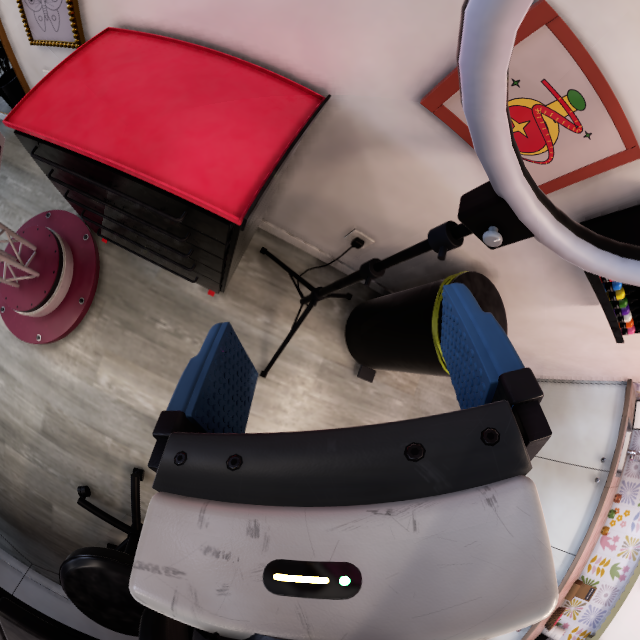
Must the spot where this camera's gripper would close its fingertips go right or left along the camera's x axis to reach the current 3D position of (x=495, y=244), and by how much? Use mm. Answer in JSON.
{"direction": "right", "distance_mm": 207}

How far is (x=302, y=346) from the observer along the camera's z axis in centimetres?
117.7

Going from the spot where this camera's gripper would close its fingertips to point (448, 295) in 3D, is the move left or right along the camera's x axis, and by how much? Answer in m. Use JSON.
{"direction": "right", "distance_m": 0.042}

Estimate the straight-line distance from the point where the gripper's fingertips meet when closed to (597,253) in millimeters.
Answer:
378

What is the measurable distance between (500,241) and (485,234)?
2.1 centimetres

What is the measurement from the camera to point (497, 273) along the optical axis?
80.4cm

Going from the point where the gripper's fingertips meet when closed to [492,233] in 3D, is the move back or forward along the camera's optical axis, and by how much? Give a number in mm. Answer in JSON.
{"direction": "forward", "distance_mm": 158}

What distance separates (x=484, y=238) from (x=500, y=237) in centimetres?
2.1

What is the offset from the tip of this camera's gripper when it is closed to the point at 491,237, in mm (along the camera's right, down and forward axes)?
(197, -106, 162)

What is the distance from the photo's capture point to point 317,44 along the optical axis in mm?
350

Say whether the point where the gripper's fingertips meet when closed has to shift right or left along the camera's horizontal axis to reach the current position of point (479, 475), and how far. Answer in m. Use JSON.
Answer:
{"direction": "right", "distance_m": 0.024}

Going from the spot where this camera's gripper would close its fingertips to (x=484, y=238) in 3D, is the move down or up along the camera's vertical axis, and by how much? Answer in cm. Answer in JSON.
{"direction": "up", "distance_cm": 10.7}

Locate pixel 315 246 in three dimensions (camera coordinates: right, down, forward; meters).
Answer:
(-0.019, -0.304, 1.161)

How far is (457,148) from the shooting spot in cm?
47.1

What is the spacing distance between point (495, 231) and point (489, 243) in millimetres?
19

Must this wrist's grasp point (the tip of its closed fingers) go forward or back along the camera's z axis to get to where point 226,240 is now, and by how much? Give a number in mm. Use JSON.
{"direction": "forward", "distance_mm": 337}

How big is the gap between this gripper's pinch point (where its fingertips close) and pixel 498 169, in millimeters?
247

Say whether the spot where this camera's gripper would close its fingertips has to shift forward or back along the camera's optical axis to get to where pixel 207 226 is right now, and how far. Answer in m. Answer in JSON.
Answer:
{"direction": "forward", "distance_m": 0.305}

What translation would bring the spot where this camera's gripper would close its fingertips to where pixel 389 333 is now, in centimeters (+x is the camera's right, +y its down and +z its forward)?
(22.3, 3.8, 80.7)

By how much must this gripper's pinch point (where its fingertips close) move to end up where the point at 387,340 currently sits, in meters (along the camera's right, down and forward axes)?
(0.220, 0.062, 0.823)
